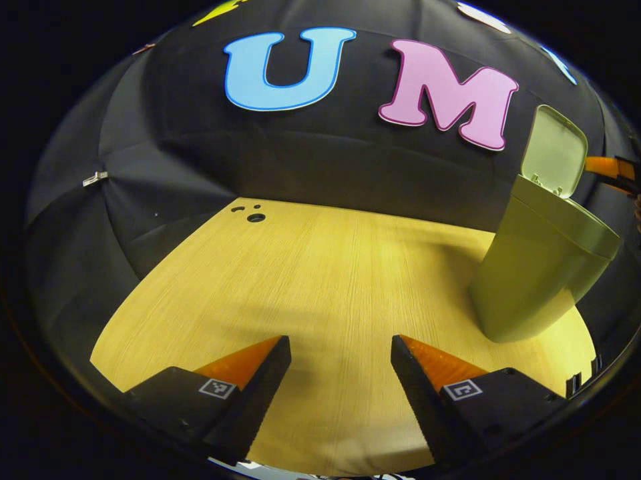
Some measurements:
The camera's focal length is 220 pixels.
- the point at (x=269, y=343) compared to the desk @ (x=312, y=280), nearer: point at (x=269, y=343)
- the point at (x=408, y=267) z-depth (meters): 0.441
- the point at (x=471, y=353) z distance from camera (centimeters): 23.9
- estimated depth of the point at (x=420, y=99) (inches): 14.0
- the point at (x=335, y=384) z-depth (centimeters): 21.8
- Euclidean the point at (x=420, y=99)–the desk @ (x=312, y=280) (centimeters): 52.4
